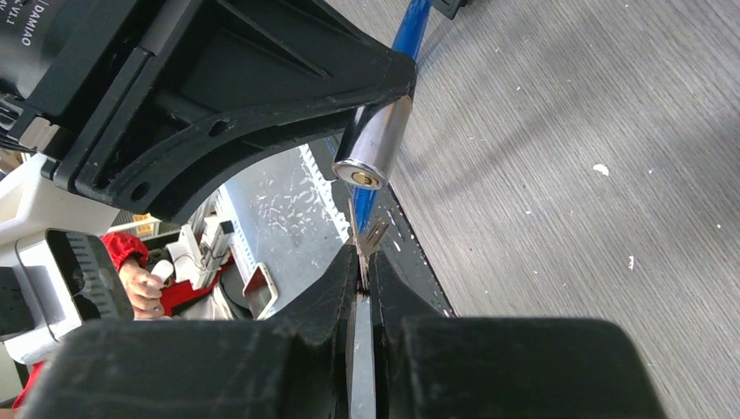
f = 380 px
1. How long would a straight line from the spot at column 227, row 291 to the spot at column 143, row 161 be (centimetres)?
102.7 cm
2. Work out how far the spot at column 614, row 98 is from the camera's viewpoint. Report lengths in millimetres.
235 mm
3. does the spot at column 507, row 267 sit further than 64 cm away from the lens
no
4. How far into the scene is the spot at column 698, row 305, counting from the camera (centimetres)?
22.6 cm
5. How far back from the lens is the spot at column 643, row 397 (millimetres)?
31 mm
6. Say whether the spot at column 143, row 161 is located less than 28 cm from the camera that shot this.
yes
